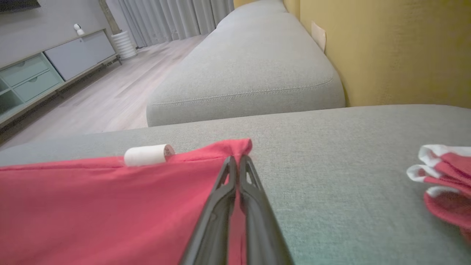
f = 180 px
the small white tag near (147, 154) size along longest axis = 29 millimeters
